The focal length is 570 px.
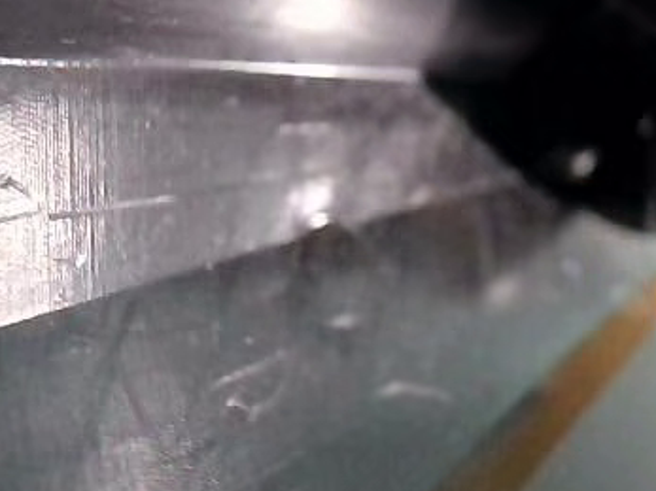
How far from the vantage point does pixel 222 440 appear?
0.07 meters

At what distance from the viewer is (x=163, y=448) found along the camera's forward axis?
66mm

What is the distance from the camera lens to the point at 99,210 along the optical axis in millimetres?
66

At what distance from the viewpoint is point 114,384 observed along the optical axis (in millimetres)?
65

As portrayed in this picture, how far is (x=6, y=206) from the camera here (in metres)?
0.06

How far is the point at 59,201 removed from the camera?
65 mm

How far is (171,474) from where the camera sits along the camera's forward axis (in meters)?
0.07

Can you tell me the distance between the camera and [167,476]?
65mm

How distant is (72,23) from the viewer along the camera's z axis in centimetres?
6.4
